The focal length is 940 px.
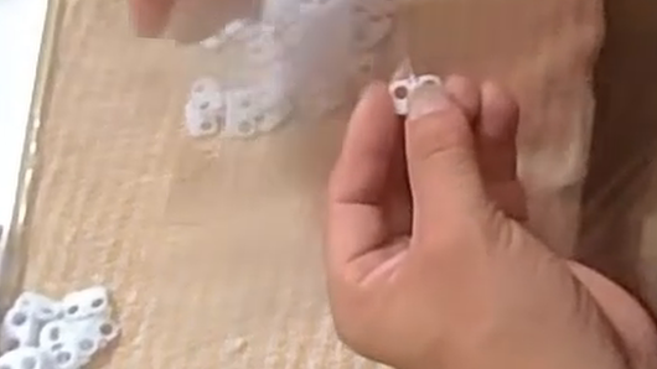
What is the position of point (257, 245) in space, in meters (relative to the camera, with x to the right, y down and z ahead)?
(-0.029, 0.025, 0.379)

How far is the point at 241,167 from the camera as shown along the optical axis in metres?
0.389

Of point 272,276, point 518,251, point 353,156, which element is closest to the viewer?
point 518,251

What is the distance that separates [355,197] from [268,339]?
0.080 m

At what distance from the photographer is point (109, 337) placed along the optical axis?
0.372 m

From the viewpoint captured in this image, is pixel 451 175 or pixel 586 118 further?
pixel 586 118

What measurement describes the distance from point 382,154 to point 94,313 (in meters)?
0.138

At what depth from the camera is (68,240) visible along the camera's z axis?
39.0cm

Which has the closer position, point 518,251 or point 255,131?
point 518,251

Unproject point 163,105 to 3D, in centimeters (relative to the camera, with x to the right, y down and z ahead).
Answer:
(-7.2, -3.4, 40.4)

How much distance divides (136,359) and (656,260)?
0.218 m

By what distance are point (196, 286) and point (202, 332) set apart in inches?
0.74

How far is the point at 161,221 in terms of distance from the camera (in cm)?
38.7

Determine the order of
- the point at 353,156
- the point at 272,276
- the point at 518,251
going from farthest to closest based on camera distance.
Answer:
1. the point at 272,276
2. the point at 353,156
3. the point at 518,251

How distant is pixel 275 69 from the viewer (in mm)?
400

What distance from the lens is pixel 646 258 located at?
403mm

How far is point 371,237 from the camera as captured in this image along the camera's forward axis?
0.319 metres

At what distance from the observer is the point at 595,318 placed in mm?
283

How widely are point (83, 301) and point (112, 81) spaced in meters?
0.099

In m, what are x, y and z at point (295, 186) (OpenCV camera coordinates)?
(-0.014, 0.001, 0.384)

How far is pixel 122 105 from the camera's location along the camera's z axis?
16.02 inches

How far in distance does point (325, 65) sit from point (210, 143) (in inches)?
2.32

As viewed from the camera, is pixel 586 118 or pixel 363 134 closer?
pixel 363 134
